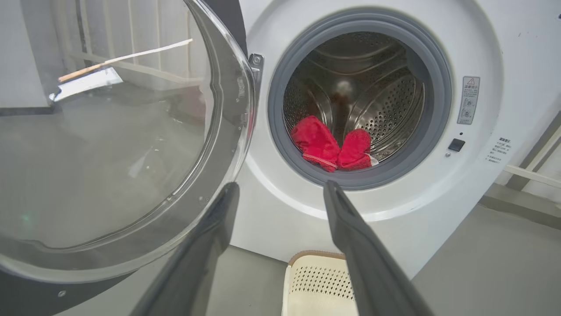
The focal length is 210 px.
Input: Please tell me the depth of the point at 429,266 as seen from the camera.
A) 22 inches B) 16 inches C) 31 inches D) 11 inches
Output: C) 31 inches
Input: Next, the distance between the point at 429,266 and the point at 246,227.
A) 28 inches B) 42 inches
Output: A) 28 inches
Input: In this picture, how far from the camera is the point at 334,84?
A) 29 inches B) 20 inches C) 10 inches D) 14 inches
Output: A) 29 inches
Input: how far away is the point at 246,227 from the camera in this shot
A) 24 inches B) 12 inches
Output: A) 24 inches
